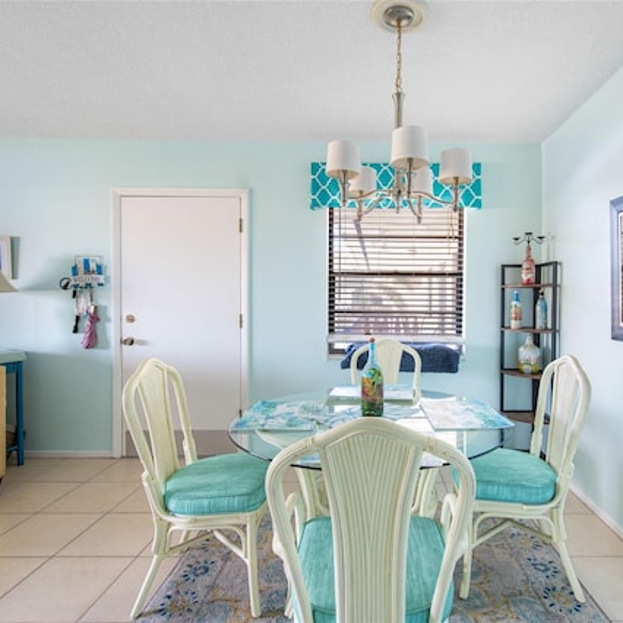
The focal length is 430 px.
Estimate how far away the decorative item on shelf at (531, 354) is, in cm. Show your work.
Edges: (529, 334), (529, 374)
Physical size ≈ 27.7 cm
Size in pixels = 374 − 334 = 40 px
Distance = focal length × physical size / size in pixels = 430 × 27.7 / 40 = 297.8 cm
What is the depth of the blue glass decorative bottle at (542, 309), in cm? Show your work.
Edges: (541, 288), (541, 329)
Physical size ≈ 28.0 cm
Size in pixels = 329 − 288 = 41 px
Distance = focal length × physical size / size in pixels = 430 × 28.0 / 41 = 293.7 cm
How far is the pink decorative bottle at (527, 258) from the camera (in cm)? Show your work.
Edges: (533, 233), (521, 283)
Physical size ≈ 36.0 cm
Size in pixels = √((533 − 521)² + (283 − 233)²) = 51 px
Distance = focal length × physical size / size in pixels = 430 × 36.0 / 51 = 303.5 cm
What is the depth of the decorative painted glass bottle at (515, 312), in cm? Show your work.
Edges: (515, 290), (515, 329)
Physical size ≈ 27.5 cm
Size in pixels = 329 − 290 = 39 px
Distance = focal length × physical size / size in pixels = 430 × 27.5 / 39 = 303.2 cm
